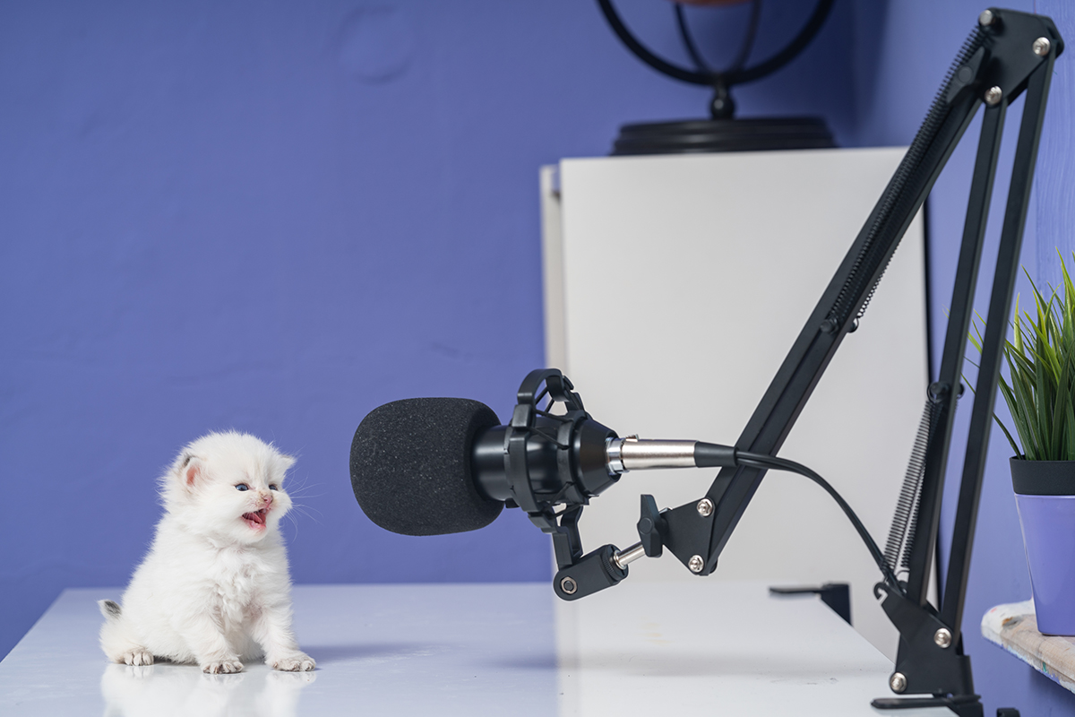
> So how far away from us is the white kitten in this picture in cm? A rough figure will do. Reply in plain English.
The distance from the camera to the white kitten comes out to 80 cm.
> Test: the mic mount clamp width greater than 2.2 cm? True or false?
true
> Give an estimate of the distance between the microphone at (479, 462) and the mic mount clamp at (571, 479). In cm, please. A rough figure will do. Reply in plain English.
The 3D distance between the microphone at (479, 462) and the mic mount clamp at (571, 479) comes to 5 cm.
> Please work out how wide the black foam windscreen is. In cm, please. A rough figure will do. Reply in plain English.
The span of the black foam windscreen from edge to edge is 7 cm.
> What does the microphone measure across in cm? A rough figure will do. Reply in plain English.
The width of the microphone is 6 cm.
